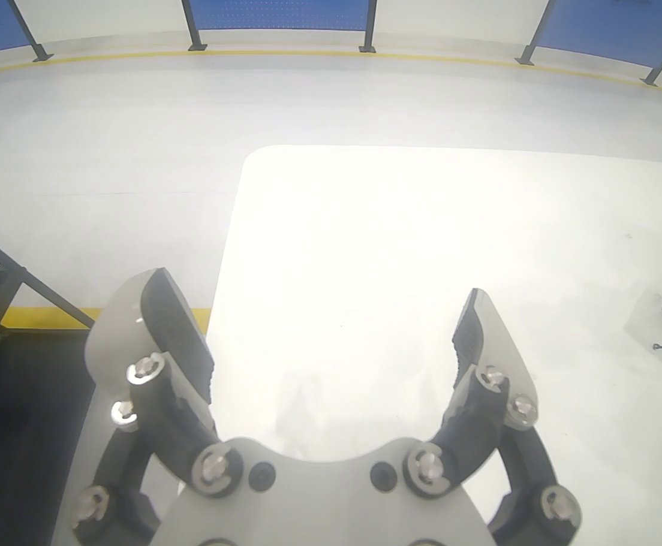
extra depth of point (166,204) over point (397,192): 0.92 meters.
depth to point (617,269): 0.33 meters.
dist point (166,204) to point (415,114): 1.58 meters.
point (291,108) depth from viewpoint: 1.82 meters.
